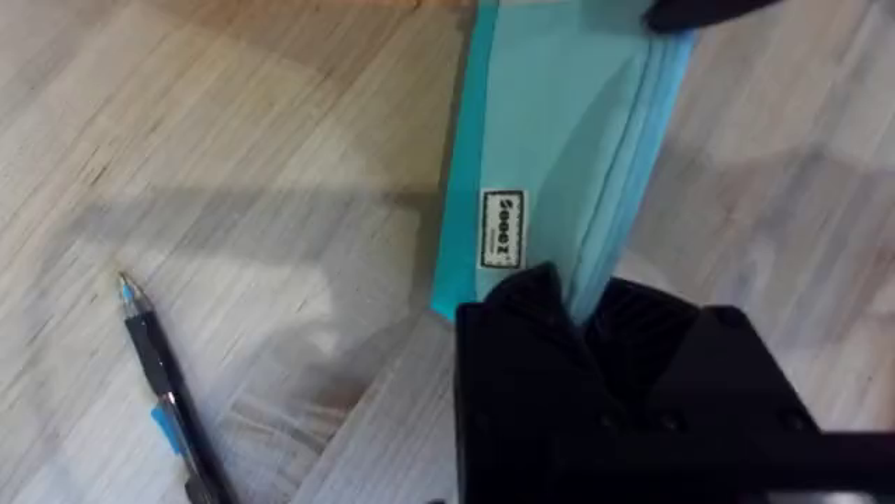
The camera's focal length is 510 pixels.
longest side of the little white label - 3.1 cm
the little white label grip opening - 1.8 cm
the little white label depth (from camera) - 20.5 cm
